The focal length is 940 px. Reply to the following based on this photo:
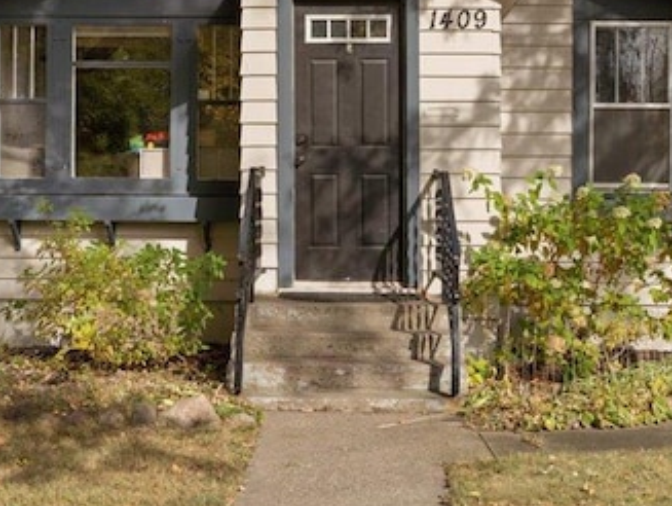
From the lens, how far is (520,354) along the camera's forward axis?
7.93 m

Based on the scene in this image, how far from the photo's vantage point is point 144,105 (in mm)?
9387

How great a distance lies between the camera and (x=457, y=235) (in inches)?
310

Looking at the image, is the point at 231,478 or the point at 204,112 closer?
the point at 231,478

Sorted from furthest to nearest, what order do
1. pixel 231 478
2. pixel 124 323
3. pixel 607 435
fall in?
pixel 124 323, pixel 607 435, pixel 231 478

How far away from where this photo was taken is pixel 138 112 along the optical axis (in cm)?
940

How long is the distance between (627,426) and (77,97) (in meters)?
5.98

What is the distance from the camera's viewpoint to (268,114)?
8.22 meters

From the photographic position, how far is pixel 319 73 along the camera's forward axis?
331 inches

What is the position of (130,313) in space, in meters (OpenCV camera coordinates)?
(-1.77, 0.52, 8.14)

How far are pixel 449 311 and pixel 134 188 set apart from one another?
135 inches

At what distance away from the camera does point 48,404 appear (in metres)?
7.25

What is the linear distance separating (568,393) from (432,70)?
300cm

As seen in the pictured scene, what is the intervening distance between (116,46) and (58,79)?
0.66 m

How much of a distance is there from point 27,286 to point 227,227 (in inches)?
77.0

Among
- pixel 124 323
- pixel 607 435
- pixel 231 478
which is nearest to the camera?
pixel 231 478

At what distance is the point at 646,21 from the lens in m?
9.09

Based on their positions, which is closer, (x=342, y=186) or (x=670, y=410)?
(x=670, y=410)

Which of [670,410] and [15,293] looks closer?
[670,410]

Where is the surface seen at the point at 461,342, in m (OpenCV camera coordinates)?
(1.00, 0.71, 7.60)

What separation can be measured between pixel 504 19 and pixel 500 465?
492 cm

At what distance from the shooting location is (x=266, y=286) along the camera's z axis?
8.26 metres

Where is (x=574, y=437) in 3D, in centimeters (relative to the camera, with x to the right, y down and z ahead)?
(166, 128, 663)
